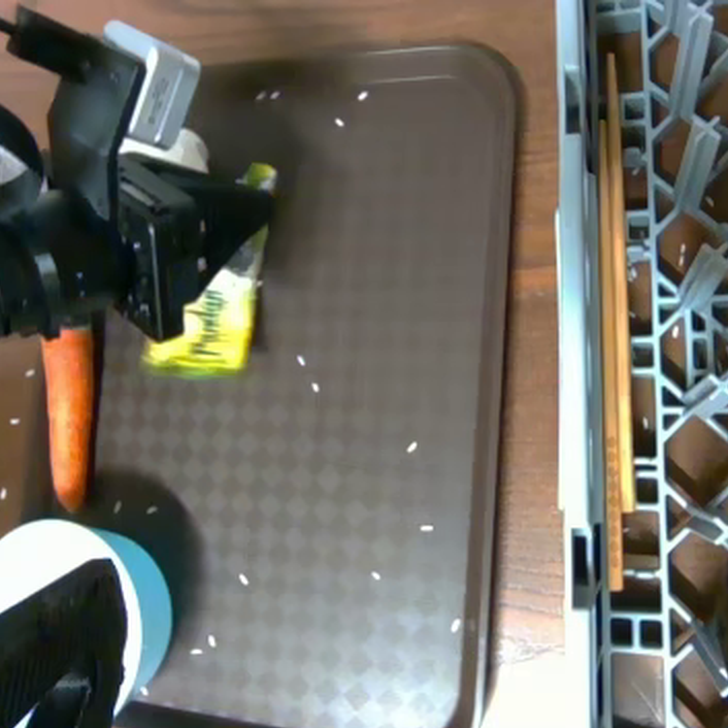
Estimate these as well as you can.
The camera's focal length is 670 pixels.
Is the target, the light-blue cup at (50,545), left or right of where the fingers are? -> left
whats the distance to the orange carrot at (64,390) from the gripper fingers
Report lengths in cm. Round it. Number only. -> 39
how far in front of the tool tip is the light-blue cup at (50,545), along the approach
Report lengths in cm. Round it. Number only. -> 22
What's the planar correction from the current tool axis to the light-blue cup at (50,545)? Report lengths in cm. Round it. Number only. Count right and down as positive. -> (-21, 17)
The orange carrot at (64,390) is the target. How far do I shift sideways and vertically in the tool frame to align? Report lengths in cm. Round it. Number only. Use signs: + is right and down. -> (-23, 11)
